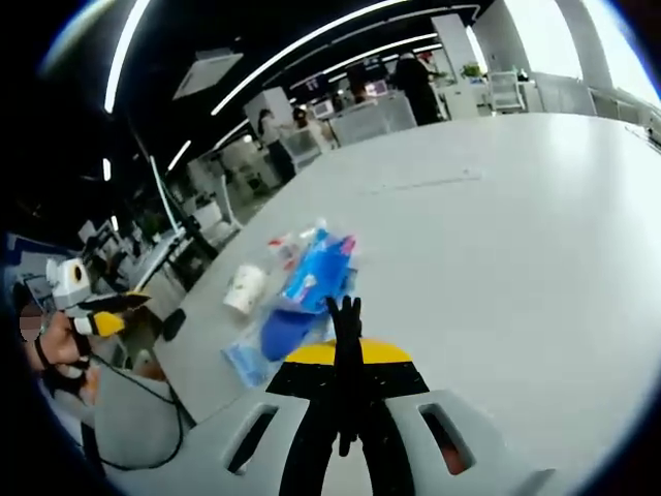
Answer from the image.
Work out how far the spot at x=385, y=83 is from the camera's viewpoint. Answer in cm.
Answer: The distance from the camera to the spot at x=385, y=83 is 259.1 cm.
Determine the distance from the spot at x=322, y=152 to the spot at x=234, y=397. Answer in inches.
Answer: The straight-line distance between the spot at x=322, y=152 and the spot at x=234, y=397 is 100.5 in.
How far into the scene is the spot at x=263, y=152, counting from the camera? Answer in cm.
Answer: The distance from the camera to the spot at x=263, y=152 is 387.9 cm.
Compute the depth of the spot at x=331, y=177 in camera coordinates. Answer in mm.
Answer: The camera is separated from the spot at x=331, y=177 by 736 mm.
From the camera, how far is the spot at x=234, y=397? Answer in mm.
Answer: Along the camera's viewing axis, the spot at x=234, y=397 is 213 mm out.
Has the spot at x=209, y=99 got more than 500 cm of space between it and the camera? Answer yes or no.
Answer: No
